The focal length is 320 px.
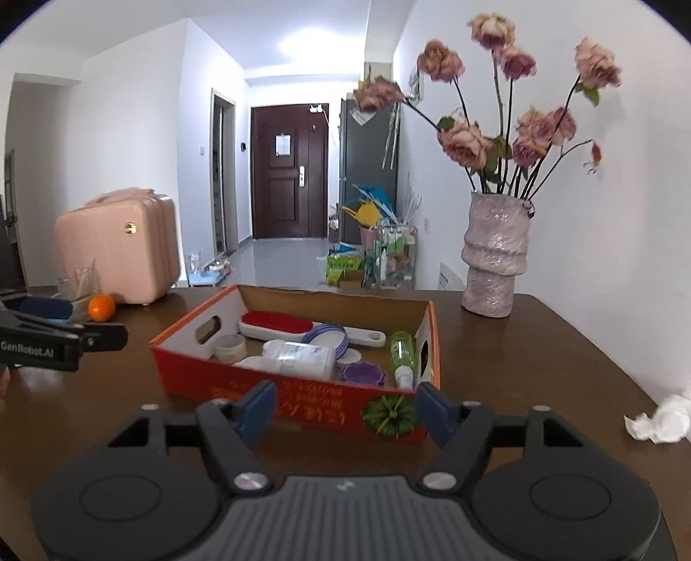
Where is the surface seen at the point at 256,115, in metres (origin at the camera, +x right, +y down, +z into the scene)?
(-1.366, -2.953, 4.035)

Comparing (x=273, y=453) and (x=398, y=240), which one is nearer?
(x=273, y=453)

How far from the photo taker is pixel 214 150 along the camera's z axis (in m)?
3.261

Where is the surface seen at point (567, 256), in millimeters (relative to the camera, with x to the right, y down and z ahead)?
(498, -127, 597)

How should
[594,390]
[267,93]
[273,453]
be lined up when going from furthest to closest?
[267,93] > [594,390] > [273,453]

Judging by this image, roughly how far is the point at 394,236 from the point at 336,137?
3007 mm

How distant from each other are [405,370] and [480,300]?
0.984 feet

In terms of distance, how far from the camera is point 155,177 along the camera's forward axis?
232.2 cm

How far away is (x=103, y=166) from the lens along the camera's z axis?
7.197 ft

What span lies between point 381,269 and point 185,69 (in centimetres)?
259.1

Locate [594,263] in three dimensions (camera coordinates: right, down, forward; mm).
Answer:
(498, -98, 500)

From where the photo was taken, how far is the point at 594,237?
494mm

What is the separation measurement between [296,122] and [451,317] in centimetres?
460.4

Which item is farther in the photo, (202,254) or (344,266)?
(202,254)

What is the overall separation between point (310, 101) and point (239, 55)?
1.326 metres

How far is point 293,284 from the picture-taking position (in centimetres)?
300.7

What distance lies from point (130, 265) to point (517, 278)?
984 millimetres

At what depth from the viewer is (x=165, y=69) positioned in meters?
1.902

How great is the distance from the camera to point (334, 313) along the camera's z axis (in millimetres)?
511

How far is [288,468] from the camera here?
0.277m

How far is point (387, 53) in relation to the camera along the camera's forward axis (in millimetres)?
2678

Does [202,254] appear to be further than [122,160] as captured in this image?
Yes

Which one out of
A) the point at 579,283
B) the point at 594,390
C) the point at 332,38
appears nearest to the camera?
the point at 594,390
